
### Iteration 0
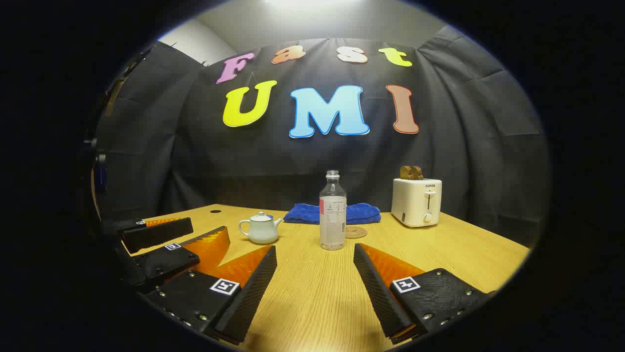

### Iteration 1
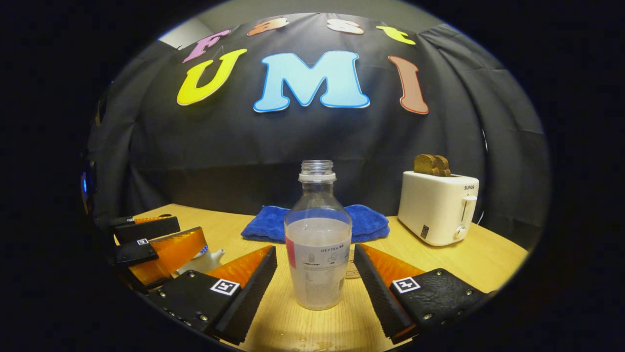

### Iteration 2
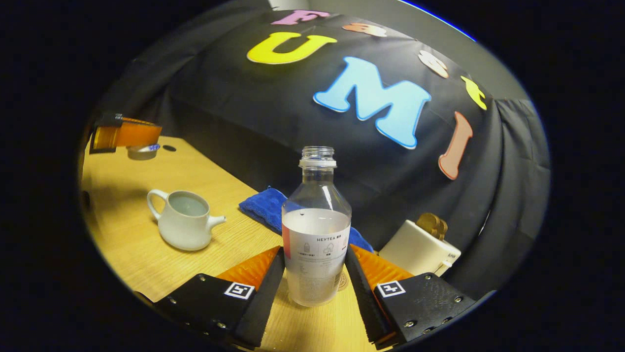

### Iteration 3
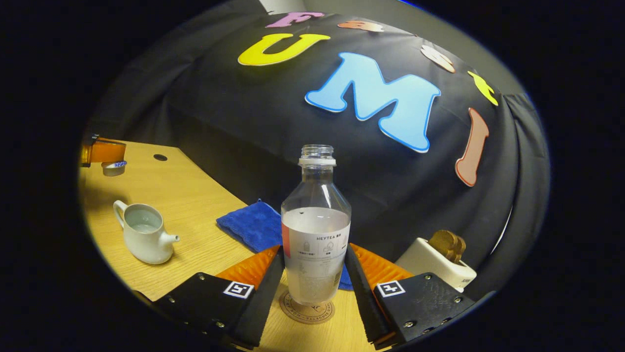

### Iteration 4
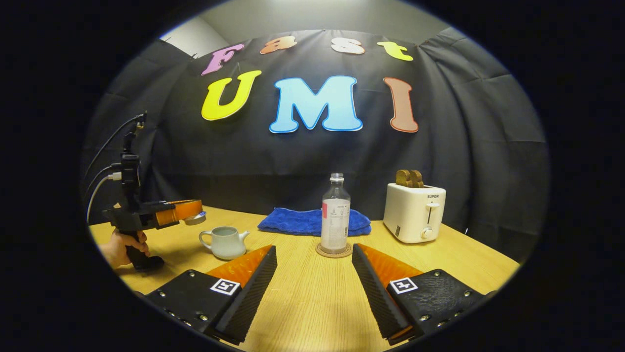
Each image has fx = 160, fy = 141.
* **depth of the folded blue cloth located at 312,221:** 45.9 centimeters
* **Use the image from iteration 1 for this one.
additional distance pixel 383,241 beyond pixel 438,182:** 6.6 centimeters
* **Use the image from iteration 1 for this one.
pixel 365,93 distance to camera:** 40.0 centimeters
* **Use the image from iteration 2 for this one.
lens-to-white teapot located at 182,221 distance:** 11.5 centimeters
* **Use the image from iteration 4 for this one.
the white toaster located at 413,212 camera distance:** 29.8 centimeters
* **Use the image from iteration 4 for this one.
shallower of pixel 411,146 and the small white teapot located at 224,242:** The small white teapot located at 224,242
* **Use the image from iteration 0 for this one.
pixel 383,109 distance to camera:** 60.1 centimeters
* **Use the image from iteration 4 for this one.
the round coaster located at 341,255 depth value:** 29.4 centimeters
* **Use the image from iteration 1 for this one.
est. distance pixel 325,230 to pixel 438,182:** 25.3 centimeters
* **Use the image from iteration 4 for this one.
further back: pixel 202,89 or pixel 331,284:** Pixel 202,89
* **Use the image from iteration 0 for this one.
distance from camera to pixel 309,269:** 23.3 centimeters
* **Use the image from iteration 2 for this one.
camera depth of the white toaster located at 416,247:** 24.8 centimeters
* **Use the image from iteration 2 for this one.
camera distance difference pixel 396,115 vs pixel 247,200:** 6.8 centimeters
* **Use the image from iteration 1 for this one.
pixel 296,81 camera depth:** 39.9 centimeters
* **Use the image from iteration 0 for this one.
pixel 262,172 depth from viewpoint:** 67.0 centimeters
